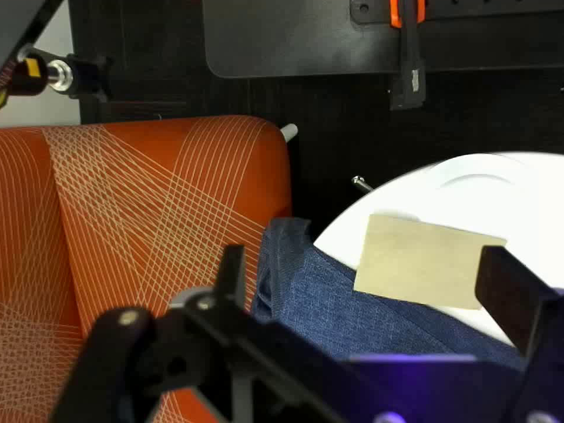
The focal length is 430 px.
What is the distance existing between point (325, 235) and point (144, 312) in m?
0.465

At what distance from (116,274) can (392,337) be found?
2.025 ft

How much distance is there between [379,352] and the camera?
0.602m

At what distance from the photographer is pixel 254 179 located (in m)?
0.842

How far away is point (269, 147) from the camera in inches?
33.83

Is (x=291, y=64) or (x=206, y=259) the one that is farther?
(x=206, y=259)

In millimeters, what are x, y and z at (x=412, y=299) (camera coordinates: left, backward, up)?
(-170, -566, -116)

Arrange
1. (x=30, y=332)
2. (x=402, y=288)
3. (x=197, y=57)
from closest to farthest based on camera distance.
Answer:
(x=402, y=288), (x=30, y=332), (x=197, y=57)

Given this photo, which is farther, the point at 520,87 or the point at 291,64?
the point at 520,87

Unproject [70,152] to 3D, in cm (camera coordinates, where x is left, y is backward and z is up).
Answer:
(43.5, -88.5, 12.2)

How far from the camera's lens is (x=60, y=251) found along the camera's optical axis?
2.951ft

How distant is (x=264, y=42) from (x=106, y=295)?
0.698 meters

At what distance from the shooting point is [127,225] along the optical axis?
904mm

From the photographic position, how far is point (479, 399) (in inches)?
3.34

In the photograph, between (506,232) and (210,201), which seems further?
(210,201)

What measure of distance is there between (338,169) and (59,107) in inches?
31.10

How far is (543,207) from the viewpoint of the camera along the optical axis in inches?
19.88

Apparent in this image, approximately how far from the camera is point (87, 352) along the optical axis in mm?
94

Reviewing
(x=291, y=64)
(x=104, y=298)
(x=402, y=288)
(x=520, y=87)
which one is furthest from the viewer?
(x=520, y=87)

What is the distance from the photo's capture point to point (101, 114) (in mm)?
1368

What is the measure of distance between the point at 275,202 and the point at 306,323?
1.027 ft

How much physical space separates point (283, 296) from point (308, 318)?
0.153ft

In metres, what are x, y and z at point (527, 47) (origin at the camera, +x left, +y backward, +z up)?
(-0.257, -0.453, 0.171)
